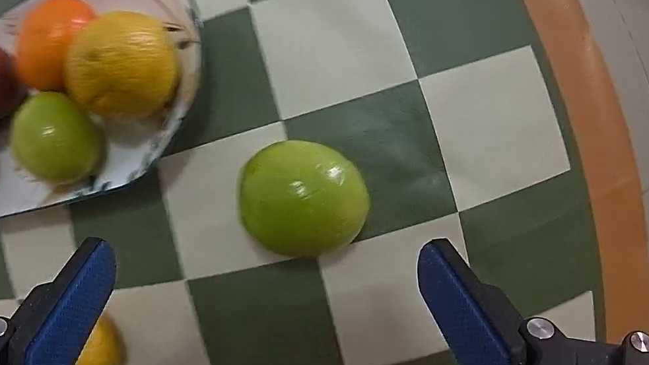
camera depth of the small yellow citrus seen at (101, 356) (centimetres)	20
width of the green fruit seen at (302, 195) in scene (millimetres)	58
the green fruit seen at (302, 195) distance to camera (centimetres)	17
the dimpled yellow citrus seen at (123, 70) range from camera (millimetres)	187
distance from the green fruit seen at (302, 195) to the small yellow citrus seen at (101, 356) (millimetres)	157
